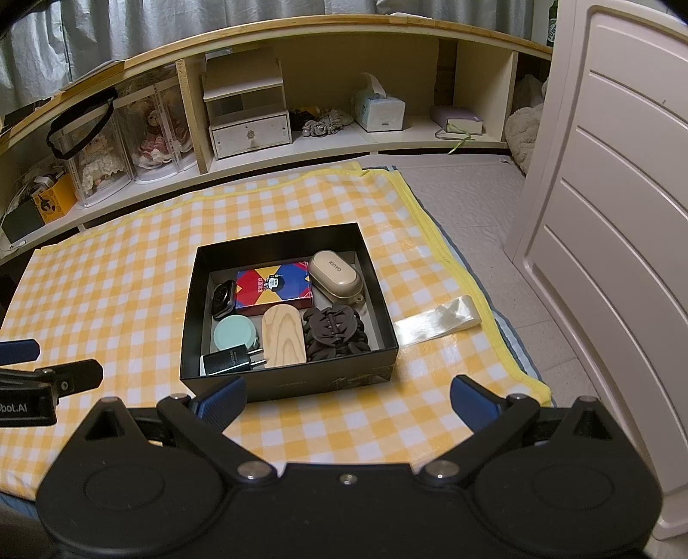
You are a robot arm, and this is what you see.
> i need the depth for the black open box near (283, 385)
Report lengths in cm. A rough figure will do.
28 cm
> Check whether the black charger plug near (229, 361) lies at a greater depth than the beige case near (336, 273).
No
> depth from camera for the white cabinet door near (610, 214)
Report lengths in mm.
248 mm
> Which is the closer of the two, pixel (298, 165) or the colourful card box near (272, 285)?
The colourful card box near (272, 285)
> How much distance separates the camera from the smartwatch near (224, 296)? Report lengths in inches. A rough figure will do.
14 in
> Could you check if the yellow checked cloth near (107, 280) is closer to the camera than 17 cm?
No
